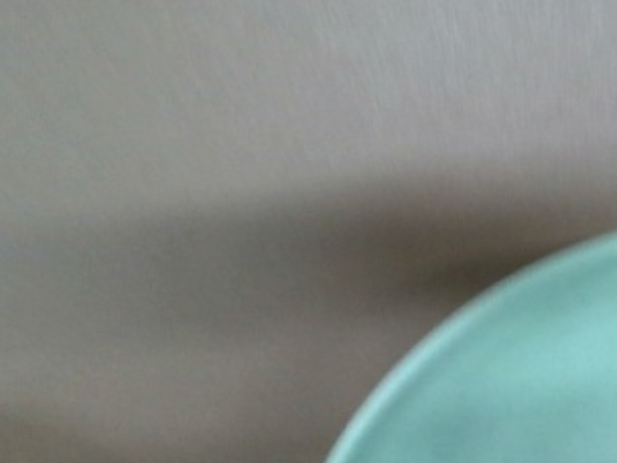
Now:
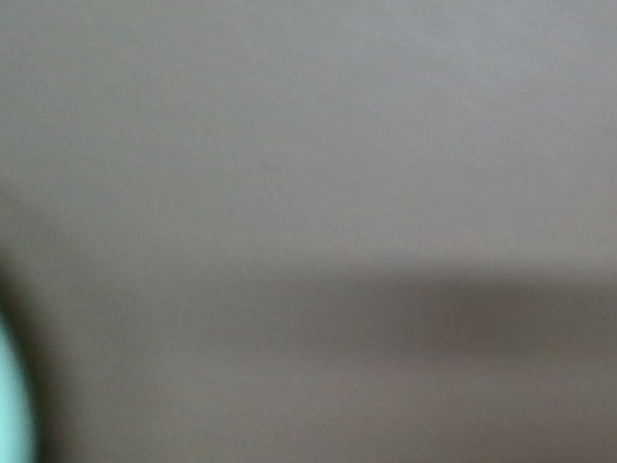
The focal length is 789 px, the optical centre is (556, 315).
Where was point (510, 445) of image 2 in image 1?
out of view
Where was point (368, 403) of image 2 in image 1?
out of view
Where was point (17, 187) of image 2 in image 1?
out of view
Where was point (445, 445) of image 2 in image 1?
out of view
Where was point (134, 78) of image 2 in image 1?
out of view
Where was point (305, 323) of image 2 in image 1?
out of view
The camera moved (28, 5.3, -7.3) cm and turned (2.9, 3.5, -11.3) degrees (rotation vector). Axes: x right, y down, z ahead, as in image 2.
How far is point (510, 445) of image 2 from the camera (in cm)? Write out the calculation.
Match in image 1: out of view, so can't triangulate
Depth: about 29.8 cm
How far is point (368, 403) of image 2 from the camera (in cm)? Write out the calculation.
Match in image 1: out of view, so can't triangulate
Depth: about 29.0 cm
